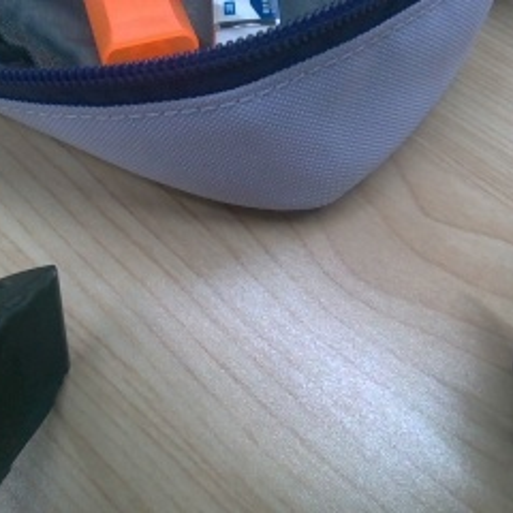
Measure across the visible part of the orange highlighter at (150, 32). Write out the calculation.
Real size ~ 2.4 cm
Edges: (92, 32), (193, 32)
Size in the image = 193 - 92 = 101 px
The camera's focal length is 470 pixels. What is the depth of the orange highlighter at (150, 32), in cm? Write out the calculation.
Depth = focal length * real size / size in the image = 470 * 2.4 / 101 = 11.2 cm
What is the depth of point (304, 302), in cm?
10.3
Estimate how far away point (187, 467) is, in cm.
8.8
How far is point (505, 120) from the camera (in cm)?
12.6
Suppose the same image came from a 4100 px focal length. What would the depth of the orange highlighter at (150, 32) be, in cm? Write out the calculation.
Depth = focal length * real size / size in the image = 4100 * 2.4 / 101 = 97.4 cm
